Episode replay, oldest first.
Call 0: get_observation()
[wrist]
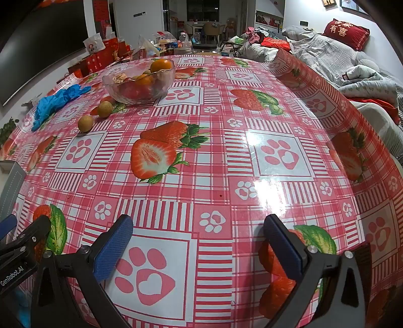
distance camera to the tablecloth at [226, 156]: 15 cm
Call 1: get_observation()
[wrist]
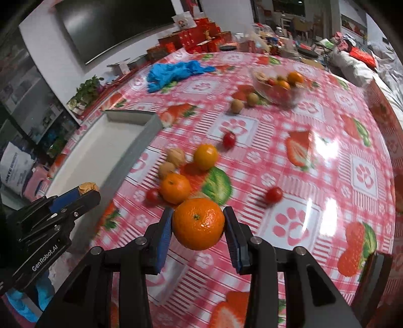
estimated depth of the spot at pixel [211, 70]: 40 cm
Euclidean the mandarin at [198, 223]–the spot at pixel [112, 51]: 222 cm
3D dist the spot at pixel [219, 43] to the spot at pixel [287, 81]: 238 cm
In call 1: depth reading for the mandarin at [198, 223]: 10 cm
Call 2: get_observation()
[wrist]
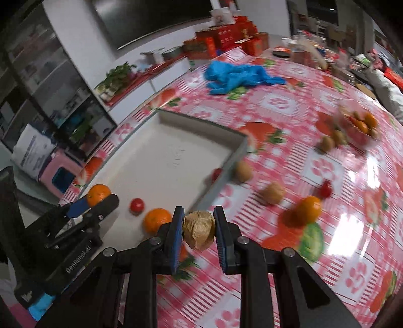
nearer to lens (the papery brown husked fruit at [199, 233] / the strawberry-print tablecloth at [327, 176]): The papery brown husked fruit
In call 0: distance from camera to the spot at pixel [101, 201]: 12 cm
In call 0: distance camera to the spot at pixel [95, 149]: 16 cm
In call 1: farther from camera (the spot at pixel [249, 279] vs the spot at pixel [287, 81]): The spot at pixel [287, 81]
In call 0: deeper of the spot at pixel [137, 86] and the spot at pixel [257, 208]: The spot at pixel [137, 86]
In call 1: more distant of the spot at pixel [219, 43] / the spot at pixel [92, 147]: The spot at pixel [219, 43]
